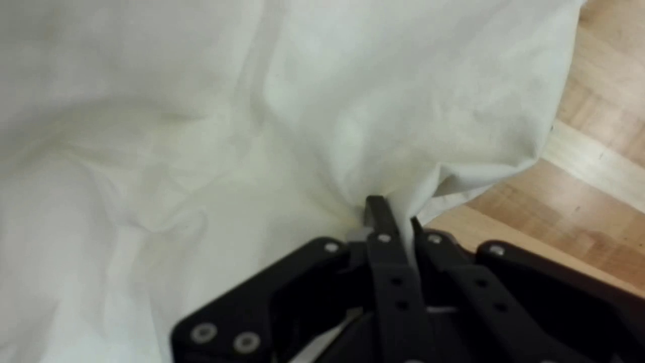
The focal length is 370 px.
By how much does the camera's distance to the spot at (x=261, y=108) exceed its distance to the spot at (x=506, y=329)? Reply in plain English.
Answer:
Something like 12 cm.
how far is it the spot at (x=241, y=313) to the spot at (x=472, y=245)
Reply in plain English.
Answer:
Around 23 cm, point to point.
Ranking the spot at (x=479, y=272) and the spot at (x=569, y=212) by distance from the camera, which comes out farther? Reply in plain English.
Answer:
Looks like the spot at (x=569, y=212).
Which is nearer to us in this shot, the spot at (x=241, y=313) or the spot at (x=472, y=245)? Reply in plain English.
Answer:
Should be the spot at (x=241, y=313).
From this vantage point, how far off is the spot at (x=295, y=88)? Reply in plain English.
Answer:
It's roughly 19 cm from the lens.
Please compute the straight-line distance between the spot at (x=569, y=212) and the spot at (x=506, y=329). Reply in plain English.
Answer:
Close to 24 cm.
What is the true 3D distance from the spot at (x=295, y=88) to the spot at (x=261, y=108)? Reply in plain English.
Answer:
Somewhere around 2 cm.
